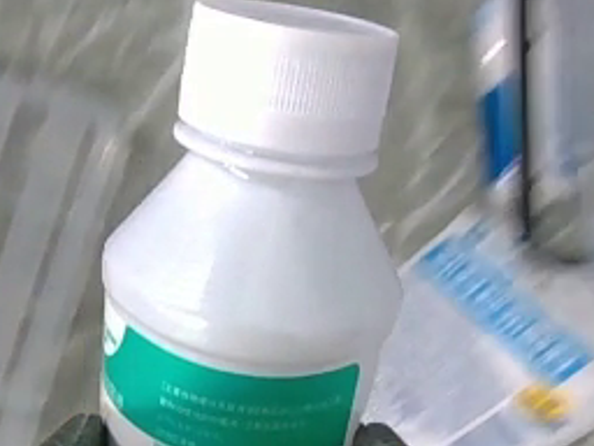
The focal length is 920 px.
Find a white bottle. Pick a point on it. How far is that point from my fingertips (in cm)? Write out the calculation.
Where the fingertips would meet: at (251, 431), depth ~ 14.9 cm
White bottle: at (249, 277), depth ~ 11.9 cm
Ahead = object depth - fingertip depth = 11.9 - 14.9 = -3.0 cm
Right of the fingertips ~ 0.0 cm
Down from the fingertips ~ -2.3 cm
Total distance = sqrt(ahead**2 + right**2 + down**2) = sqrt((-3.0)**2 + 0.0**2 + (-2.3)**2) = 3.8 cm
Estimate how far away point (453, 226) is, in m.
0.355
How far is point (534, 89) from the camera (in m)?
0.313
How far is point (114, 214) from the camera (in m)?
0.447
